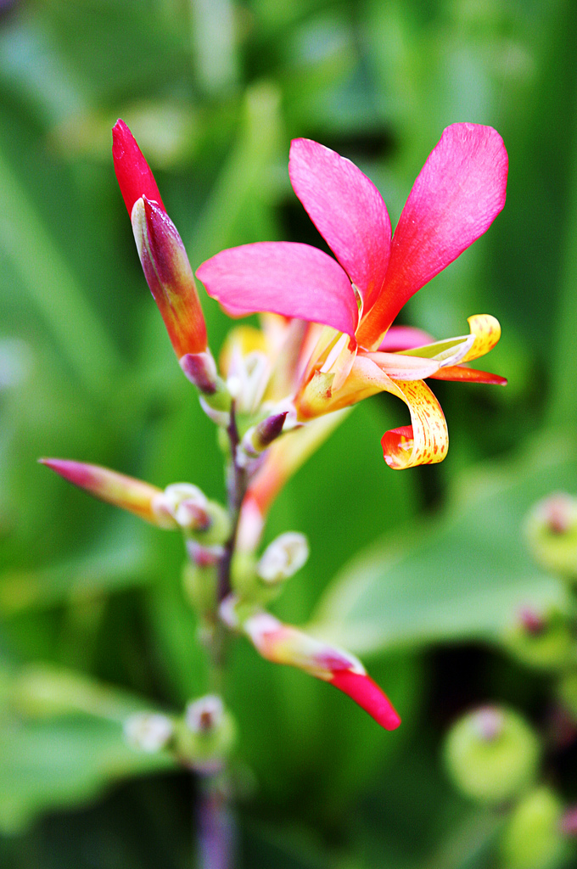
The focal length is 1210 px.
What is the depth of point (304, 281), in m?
0.19
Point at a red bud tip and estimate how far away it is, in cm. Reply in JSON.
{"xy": [114, 489], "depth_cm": 24.2}
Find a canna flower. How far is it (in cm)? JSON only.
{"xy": [373, 283], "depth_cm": 21.2}
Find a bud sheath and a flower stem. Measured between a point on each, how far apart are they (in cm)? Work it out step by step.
Bud sheath: at (170, 277), depth ≈ 21.8 cm
Flower stem: at (232, 506), depth ≈ 23.9 cm
Difference across the image ≈ 4.4 cm
Depth difference = 23.9 − 21.8 = 2.1 cm
Total distance = √(difference across the image² + depth difference²) = √(4.4² + 2.1²) = 4.9 cm
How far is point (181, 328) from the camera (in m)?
0.22
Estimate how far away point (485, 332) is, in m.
0.21
